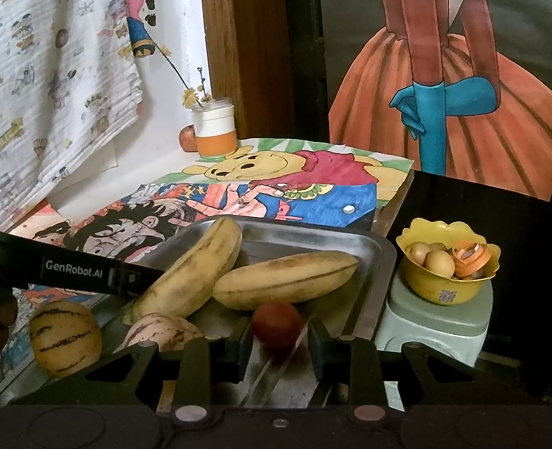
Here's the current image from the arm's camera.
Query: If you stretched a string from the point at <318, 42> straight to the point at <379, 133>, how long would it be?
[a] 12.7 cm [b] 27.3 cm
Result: b
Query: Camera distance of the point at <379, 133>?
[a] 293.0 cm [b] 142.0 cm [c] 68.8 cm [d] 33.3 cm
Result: c
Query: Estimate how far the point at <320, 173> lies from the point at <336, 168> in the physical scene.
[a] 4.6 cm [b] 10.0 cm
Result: a
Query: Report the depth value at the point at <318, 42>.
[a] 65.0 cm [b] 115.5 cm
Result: a
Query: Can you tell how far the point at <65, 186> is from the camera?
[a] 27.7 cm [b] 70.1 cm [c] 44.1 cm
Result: c
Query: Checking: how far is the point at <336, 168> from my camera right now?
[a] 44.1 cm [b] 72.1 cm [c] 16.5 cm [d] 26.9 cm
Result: a
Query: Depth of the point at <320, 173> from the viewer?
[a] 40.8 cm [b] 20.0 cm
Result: a
